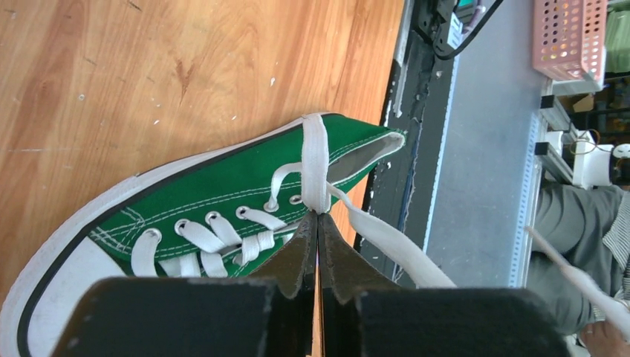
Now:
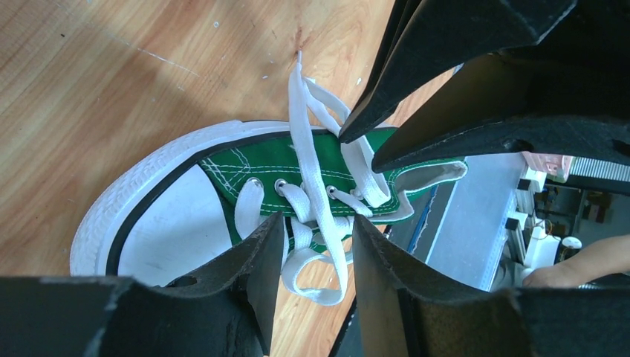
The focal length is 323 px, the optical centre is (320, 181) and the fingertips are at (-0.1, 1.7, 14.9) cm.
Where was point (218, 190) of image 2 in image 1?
[110, 254]
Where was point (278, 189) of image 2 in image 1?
[178, 230]
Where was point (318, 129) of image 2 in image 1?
[224, 152]
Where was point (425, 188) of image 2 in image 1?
[362, 170]
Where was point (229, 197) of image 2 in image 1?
[122, 256]
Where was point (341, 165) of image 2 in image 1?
[254, 180]
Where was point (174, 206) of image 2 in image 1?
[68, 282]
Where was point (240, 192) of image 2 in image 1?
[133, 248]
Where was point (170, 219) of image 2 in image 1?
[66, 294]
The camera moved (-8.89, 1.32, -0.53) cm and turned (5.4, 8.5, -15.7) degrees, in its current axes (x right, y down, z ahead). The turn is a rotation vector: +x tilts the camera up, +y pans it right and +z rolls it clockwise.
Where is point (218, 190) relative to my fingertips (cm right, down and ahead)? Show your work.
In image 1: (110, 254)
Lens distortion: small
Without the rotation = (110, 254) rotated by (-5.4, -8.5, 15.7) degrees = (10, 222)
Shift in x = 10 - 218 = -208 px
Pixels from centre = 10 - 320 = -310 px
Depth = (focal length * move right - pixels from centre * move ahead) / shift = (323 * (-8.89) - (-310) * (-0.53)) / (-208) = (-2871.47 - 164.3) / (-208) = -3035.77 / (-208) = 14.6 cm
Right of the camera = (x - centre x) * depth / focal length = (218 - 320) * 14.6 / 323 = -4.6 cm
Down from the camera = (y - centre y) * depth / focal length = (190 - 181) * 14.6 / 323 = 0.4 cm
From the fingertips = (right, down, depth) - fingertips = (-4.6, 0.4, 14.6) - (-0.1, 1.7, 14.9) = (-4.5, -1.3, -0.3) cm
Between the fingers? maybe
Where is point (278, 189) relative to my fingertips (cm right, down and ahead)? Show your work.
In image 1: (178, 230)
Lens distortion: small
Without the rotation = (178, 230) rotated by (-5.4, -8.5, 15.7) degrees = (101, 215)
Shift in x = 101 - 278 = -177 px
Pixels from centre = 101 - 320 = -219 px
Depth = (focal length * move right - pixels from centre * move ahead) / shift = (323 * (-8.89) - (-219) * (-0.53)) / (-177) = (-2871.47 - 116.07) / (-177) = -2987.54 / (-177) = 16.9 cm
Right of the camera = (x - centre x) * depth / focal length = (278 - 320) * 16.9 / 323 = -2.2 cm
Down from the camera = (y - centre y) * depth / focal length = (189 - 181) * 16.9 / 323 = 0.4 cm
From the fingertips = (right, down, depth) - fingertips = (-2.2, 0.4, 16.9) - (-0.1, 1.7, 14.9) = (-2.1, -1.3, 2.0) cm
Between the fingers? no
